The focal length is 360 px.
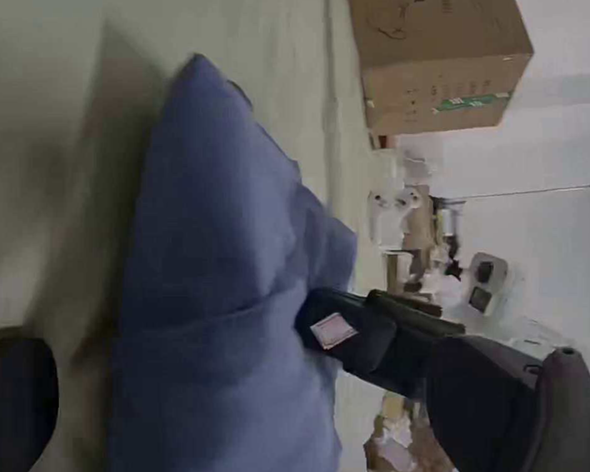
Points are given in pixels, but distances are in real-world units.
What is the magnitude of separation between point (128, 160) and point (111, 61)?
0.033 meters

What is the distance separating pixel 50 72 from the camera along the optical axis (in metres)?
0.070

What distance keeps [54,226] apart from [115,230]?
0.023 meters

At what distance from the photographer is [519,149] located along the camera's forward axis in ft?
8.239

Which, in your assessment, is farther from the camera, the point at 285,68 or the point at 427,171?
the point at 427,171

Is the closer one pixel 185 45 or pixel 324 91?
pixel 185 45

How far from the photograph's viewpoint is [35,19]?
6.2 cm

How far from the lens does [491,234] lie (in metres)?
3.016

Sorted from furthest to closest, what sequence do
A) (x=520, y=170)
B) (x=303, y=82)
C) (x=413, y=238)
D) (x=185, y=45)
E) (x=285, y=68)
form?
(x=520, y=170), (x=413, y=238), (x=303, y=82), (x=285, y=68), (x=185, y=45)

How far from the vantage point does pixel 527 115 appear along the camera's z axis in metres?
2.117

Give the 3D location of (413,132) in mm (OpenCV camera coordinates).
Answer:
(465, -380, 1291)

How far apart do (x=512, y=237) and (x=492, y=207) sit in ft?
1.110

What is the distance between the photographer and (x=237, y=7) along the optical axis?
0.176m

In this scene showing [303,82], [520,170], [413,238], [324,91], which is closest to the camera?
[303,82]

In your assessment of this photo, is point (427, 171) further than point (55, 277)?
Yes

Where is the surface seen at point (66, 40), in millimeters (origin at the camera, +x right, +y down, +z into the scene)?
(-62, -53, 73)

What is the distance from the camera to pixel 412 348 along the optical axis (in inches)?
7.36

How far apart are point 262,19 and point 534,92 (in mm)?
2474

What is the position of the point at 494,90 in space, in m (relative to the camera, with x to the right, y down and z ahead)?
(0.625, -0.413, 0.927)

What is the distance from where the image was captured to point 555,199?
277.6 centimetres

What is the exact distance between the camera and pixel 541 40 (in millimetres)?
1429

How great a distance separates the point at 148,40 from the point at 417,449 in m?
0.315
